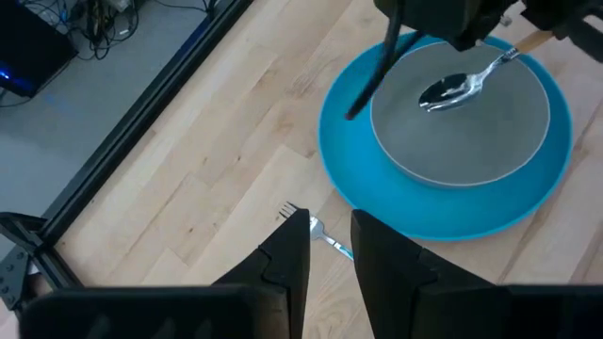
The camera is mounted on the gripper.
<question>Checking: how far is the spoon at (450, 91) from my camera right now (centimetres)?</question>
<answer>Its depth is about 32.5 centimetres.</answer>
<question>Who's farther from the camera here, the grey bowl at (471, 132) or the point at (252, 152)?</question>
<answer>That's the point at (252, 152).</answer>
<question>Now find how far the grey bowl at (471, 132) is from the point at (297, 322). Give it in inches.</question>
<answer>~12.9 inches</answer>
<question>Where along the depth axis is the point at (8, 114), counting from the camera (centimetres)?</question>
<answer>Maybe 204.1 centimetres.</answer>
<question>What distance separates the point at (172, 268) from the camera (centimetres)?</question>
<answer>It's about 37.9 centimetres away.</answer>
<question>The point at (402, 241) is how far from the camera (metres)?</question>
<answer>That's 0.079 metres.</answer>
